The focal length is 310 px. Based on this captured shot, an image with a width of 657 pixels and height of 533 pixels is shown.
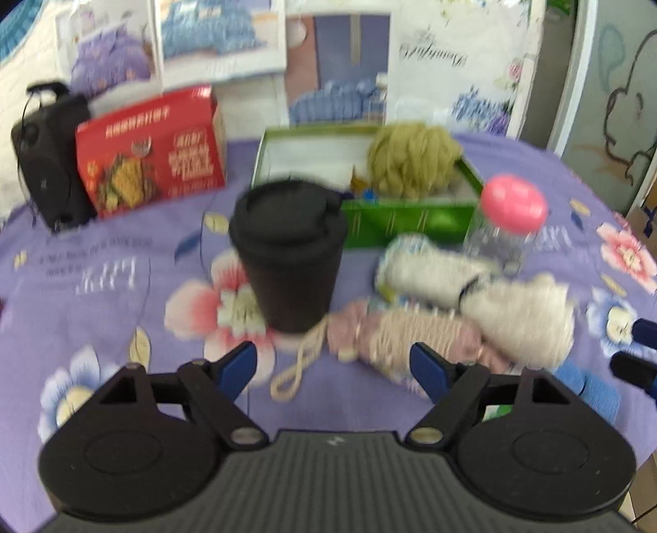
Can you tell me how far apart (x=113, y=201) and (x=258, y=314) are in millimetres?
330

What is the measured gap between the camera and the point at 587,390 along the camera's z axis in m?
0.183

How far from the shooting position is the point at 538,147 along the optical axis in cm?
62.0

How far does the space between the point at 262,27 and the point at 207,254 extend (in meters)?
0.357

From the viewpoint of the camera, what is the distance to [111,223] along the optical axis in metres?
0.375

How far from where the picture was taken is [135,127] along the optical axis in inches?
12.81

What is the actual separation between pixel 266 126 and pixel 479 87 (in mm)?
422

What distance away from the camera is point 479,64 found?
44.2cm

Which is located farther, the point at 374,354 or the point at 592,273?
the point at 592,273

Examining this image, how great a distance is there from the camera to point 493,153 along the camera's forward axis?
1.742 feet

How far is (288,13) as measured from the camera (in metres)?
0.340

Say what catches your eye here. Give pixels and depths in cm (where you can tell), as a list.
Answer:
- green box (411, 221): 32.5 cm
- pink yarn skein (411, 336)

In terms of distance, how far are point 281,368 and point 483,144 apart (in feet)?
1.856

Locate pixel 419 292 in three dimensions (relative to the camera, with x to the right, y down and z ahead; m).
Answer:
(0.069, 0.017, 0.257)

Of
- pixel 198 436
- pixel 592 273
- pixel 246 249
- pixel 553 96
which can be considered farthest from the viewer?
pixel 553 96

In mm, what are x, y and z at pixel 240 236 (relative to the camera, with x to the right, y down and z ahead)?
(-67, -24, 200)

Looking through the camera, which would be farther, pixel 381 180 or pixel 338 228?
pixel 381 180

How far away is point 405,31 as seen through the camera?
389 mm
